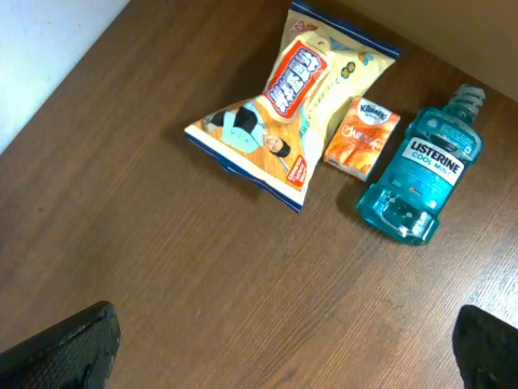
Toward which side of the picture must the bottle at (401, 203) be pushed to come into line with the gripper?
left

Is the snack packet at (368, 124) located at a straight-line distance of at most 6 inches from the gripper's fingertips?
no

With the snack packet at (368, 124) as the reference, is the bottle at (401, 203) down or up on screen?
down

